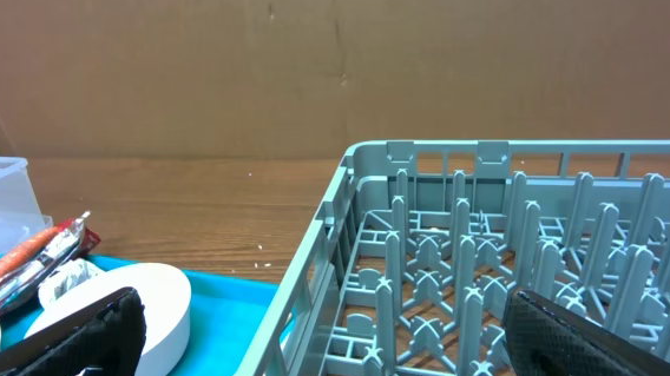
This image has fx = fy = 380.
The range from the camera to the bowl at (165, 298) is 30 cm.
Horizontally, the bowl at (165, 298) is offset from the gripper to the left.
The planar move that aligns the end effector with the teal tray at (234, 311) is 8 cm left and 19 cm down.
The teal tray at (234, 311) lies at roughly 35 cm from the camera.
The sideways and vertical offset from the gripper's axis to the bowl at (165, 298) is 13 cm left and 15 cm down.
